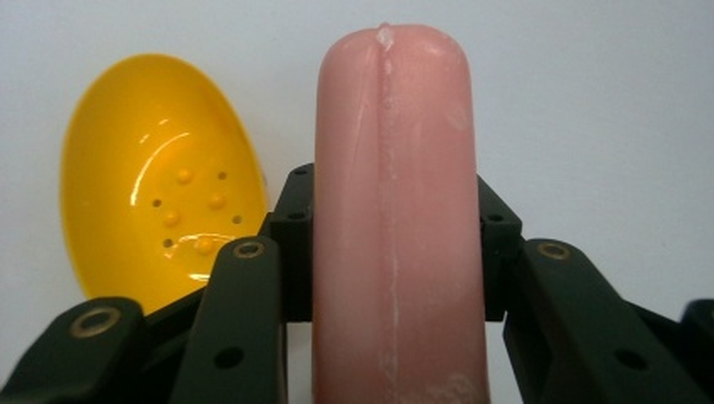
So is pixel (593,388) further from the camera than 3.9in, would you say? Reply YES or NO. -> NO
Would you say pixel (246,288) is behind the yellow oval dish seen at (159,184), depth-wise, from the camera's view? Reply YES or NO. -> NO
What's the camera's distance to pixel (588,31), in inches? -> I'd say 9.6in.
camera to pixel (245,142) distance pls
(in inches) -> It's roughly 6.4in from the lens.
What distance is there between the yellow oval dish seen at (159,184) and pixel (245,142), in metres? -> Roughly 0.045m.
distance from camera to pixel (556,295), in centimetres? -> About 6.4cm.
